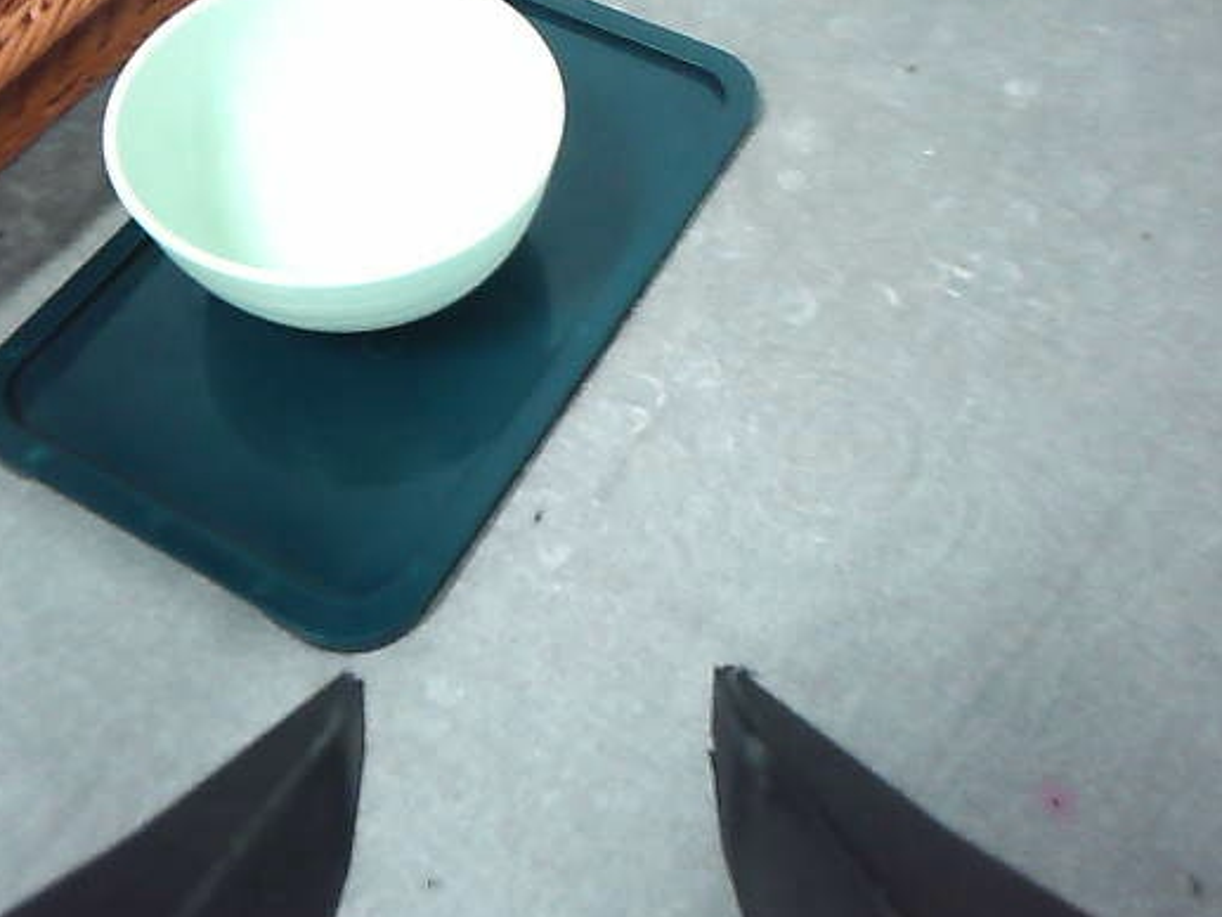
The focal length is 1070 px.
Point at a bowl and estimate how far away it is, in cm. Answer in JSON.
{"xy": [332, 135], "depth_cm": 36.2}
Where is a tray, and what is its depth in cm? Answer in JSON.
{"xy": [320, 471], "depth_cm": 32.5}
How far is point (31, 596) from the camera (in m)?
0.31
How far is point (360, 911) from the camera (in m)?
0.27
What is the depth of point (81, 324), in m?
0.35
